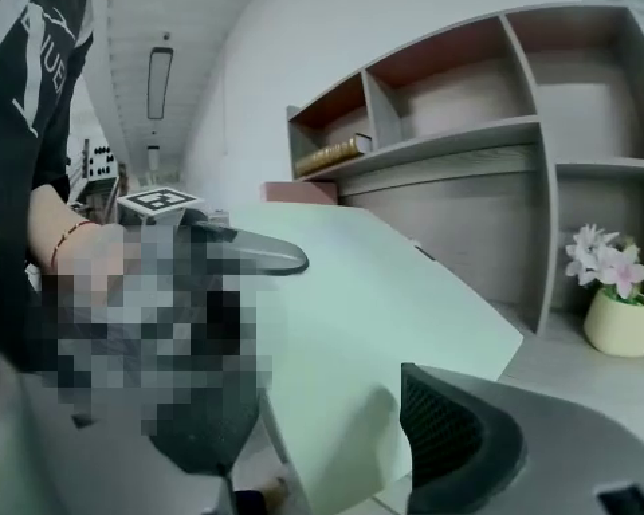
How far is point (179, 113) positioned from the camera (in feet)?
7.498

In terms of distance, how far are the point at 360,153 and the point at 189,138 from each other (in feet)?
11.813

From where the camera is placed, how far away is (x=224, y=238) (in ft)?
0.521

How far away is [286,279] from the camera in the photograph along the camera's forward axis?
0.155m

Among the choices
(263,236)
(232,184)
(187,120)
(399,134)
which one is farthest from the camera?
(187,120)

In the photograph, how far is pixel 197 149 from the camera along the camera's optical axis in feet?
7.444

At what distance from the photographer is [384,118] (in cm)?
40.6

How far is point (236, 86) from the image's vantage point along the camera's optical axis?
1.174m

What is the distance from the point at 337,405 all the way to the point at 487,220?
18.19 inches

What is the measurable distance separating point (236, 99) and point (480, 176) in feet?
5.219

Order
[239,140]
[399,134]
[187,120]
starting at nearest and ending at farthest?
1. [399,134]
2. [239,140]
3. [187,120]

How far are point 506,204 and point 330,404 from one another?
47.3cm

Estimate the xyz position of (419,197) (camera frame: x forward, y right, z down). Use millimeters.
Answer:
(466, 240, -150)

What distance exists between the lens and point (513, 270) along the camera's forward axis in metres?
0.329

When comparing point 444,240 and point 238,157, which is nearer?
point 444,240

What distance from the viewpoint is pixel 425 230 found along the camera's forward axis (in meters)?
0.470

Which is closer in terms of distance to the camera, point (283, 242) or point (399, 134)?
point (283, 242)

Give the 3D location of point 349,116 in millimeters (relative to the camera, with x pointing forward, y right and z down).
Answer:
(566, 84, -446)

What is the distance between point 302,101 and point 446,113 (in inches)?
23.45

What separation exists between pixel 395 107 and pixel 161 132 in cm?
396.0

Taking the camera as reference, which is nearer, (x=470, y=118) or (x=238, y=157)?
(x=470, y=118)

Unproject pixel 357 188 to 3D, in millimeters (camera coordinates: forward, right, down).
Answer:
(591, 106, -209)

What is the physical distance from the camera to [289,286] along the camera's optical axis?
0.487ft
